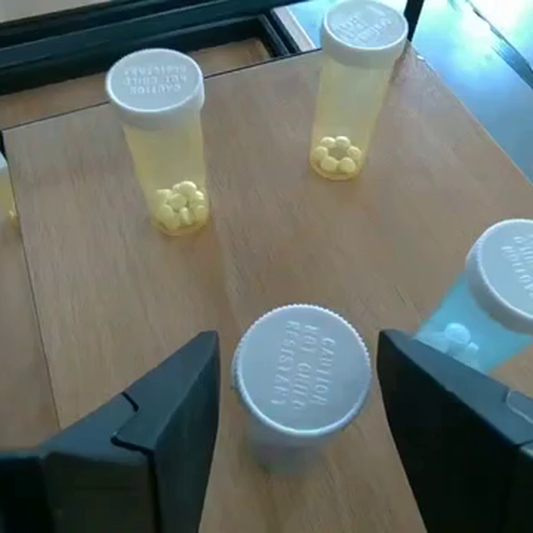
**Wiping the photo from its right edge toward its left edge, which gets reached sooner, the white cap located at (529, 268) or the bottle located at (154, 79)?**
the white cap

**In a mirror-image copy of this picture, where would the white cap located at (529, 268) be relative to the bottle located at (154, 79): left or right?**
left

